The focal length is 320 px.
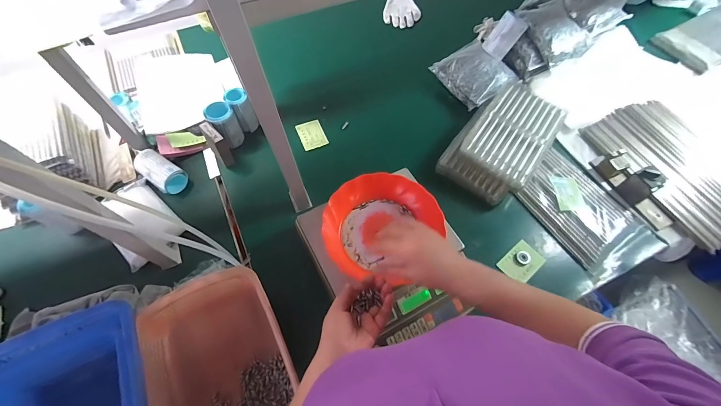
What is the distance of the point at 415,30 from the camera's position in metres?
1.090

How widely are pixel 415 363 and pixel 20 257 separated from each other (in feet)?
2.880

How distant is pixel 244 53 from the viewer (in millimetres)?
378

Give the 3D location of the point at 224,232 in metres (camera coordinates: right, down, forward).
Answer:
(-0.305, 0.066, 0.721)

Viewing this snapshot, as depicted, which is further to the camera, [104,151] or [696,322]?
[696,322]

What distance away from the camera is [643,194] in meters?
0.729

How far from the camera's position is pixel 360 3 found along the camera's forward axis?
1120mm

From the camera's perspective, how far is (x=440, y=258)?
1.360 feet

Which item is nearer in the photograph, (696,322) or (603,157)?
(603,157)

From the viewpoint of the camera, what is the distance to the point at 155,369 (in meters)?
0.539

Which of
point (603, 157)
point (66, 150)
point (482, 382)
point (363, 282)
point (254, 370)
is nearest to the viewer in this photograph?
point (482, 382)

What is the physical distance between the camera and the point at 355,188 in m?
0.596

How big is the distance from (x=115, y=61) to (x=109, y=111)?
37.7cm

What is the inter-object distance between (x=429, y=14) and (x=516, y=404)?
1211mm

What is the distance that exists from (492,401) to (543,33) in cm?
95.6

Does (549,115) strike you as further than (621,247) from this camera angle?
Yes

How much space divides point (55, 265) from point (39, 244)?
6.3 cm

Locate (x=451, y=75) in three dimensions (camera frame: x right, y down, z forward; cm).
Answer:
(25.5, -35.5, 89.9)

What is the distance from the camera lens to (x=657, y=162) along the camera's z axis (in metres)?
0.797

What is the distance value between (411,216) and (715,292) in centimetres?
165.4

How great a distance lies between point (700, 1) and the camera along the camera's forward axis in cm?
114.3

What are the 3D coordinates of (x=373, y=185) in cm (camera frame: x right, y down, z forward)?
(2.5, -3.2, 59.4)

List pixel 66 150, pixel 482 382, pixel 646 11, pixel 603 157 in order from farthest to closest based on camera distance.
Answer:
1. pixel 646 11
2. pixel 603 157
3. pixel 66 150
4. pixel 482 382
